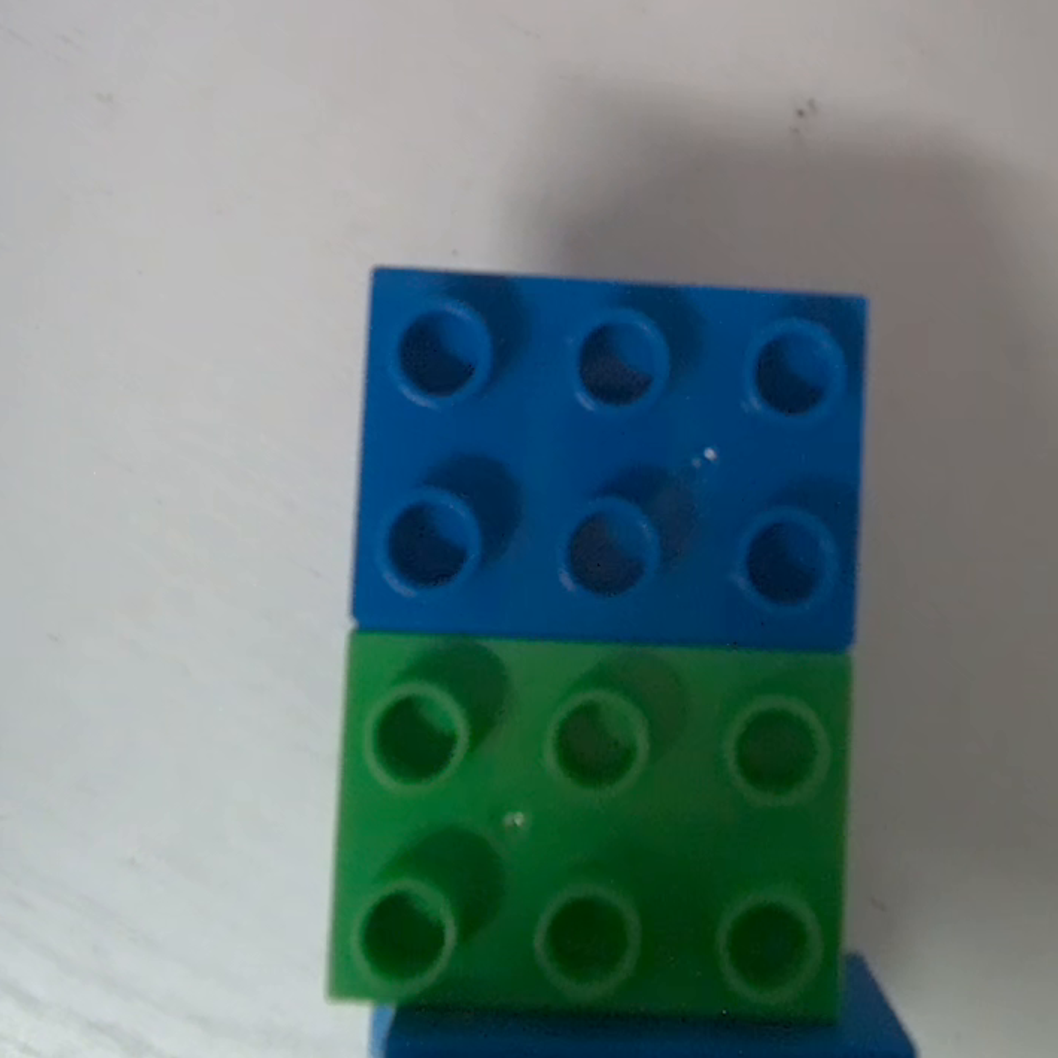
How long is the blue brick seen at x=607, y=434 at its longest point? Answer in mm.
roughly 43 mm

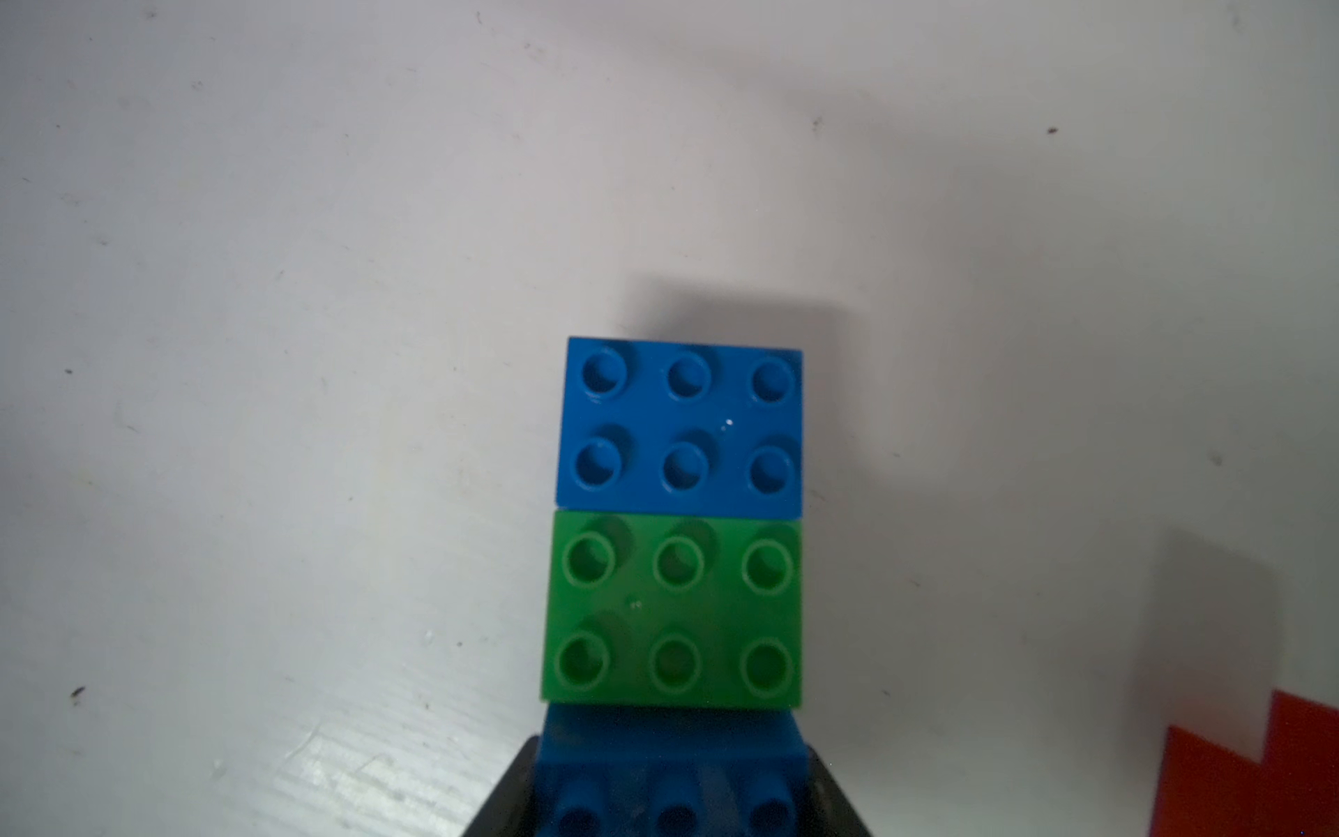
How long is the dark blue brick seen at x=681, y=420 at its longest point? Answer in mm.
roughly 45 mm

